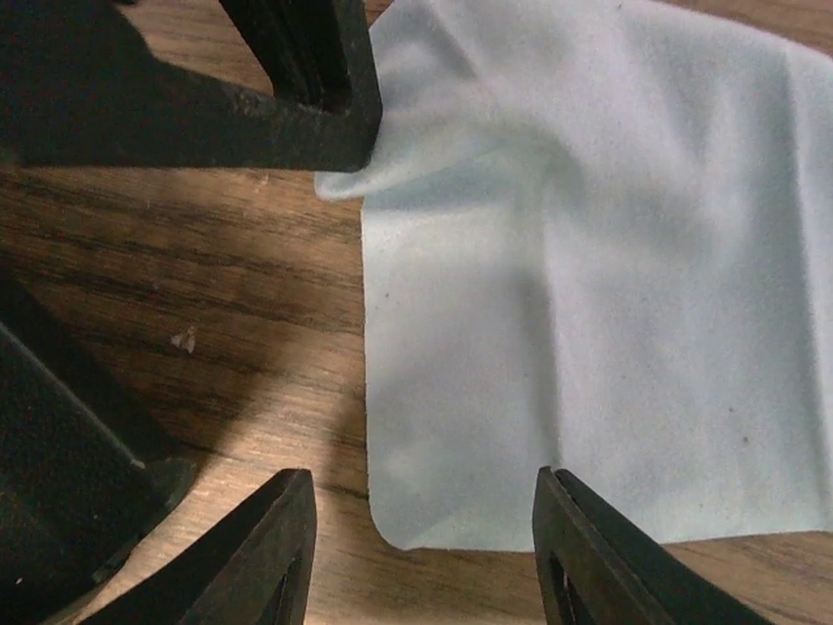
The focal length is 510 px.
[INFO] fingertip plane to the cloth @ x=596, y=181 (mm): 33
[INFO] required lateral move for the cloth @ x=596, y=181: right
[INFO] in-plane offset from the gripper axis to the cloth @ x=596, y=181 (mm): right: 35, up: 52
